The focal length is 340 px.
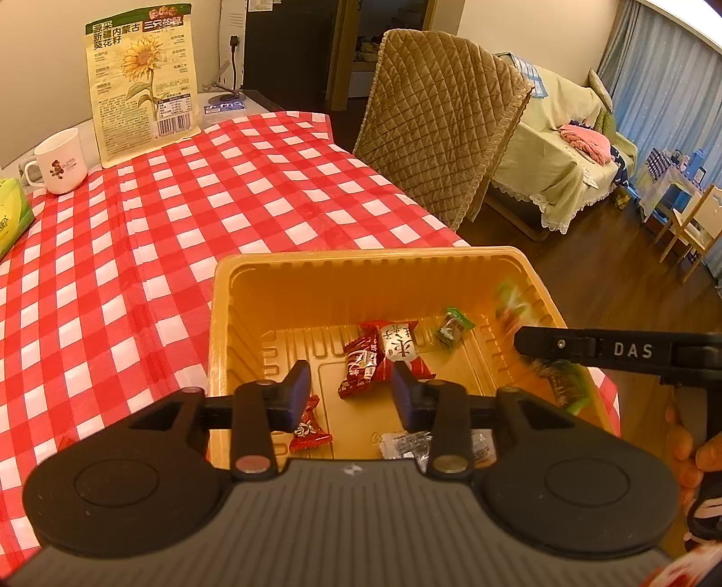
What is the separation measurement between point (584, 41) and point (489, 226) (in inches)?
102.47

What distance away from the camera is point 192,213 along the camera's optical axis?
1.210ft

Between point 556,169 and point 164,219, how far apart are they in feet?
5.822

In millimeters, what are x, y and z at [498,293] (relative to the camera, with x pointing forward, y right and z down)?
(306, 142, 7)

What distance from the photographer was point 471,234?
67.51 inches

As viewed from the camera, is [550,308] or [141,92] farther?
[141,92]

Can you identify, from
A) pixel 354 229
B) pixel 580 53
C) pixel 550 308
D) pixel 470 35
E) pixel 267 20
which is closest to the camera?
pixel 550 308

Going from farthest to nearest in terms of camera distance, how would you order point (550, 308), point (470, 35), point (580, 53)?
point (580, 53) > point (470, 35) > point (550, 308)

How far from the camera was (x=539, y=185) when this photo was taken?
5.203 feet

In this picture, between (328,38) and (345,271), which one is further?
(328,38)

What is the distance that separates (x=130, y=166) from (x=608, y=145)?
3.179 metres

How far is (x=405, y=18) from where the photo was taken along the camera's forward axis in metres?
3.065

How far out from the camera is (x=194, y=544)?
3.6 centimetres

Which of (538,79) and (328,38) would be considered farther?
(538,79)

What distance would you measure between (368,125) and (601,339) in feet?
3.026

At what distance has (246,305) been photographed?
245 millimetres

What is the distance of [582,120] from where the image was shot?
2423 millimetres

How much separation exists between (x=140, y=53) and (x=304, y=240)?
442mm

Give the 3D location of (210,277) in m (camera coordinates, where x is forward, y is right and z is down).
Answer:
(0.308, -0.137, -0.008)

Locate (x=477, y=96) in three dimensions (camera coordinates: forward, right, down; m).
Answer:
(0.656, 0.293, -0.441)

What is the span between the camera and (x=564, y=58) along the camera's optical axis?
2.045 metres

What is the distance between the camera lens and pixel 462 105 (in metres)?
0.695

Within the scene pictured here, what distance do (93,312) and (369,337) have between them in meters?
0.267
